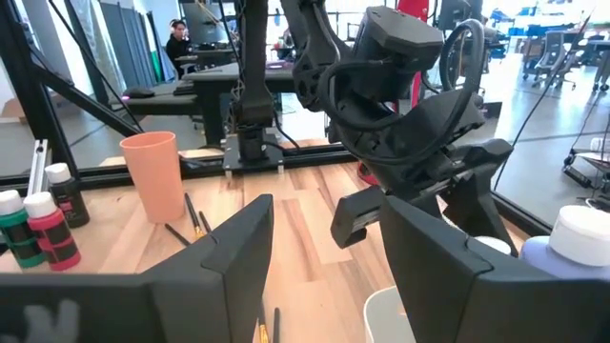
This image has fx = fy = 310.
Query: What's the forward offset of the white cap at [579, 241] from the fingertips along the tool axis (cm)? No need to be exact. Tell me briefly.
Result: 4 centimetres in the pointing direction.
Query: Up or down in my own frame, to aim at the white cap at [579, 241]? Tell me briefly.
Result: Down from the camera's view.
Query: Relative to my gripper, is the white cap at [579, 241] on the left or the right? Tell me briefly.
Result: My answer: right.
